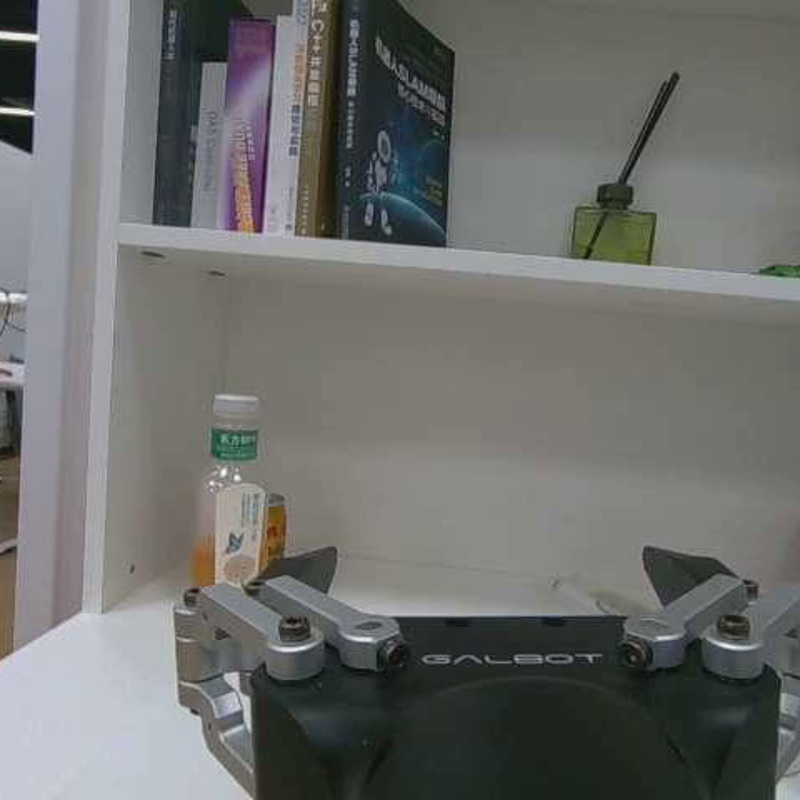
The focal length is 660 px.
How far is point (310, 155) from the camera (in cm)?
57.2
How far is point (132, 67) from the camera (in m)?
0.542
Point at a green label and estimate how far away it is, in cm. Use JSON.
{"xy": [230, 445], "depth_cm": 57.7}
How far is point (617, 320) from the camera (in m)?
0.755
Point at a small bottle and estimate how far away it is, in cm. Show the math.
Location: (627, 232)
Endpoints: (575, 218), (655, 226)
Size in pixels = √((655 - 575)² + (226 - 218)²) = 80 px
Actual size ≈ 8.5 cm
Distance from the camera = focal length · actual size / size in pixels = 660 · 8.5 / 80 = 70.1 cm
